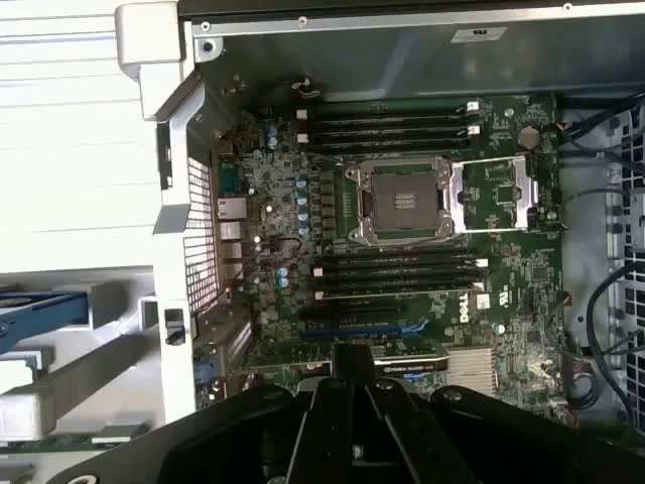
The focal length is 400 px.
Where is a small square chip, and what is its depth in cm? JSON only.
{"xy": [406, 202], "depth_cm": 35.5}
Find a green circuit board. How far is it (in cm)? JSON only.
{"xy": [507, 313], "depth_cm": 36.1}
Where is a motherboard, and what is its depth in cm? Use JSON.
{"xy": [393, 226], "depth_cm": 35.5}
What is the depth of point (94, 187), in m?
0.37
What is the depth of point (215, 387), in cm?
25.0
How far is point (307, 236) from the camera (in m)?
0.35
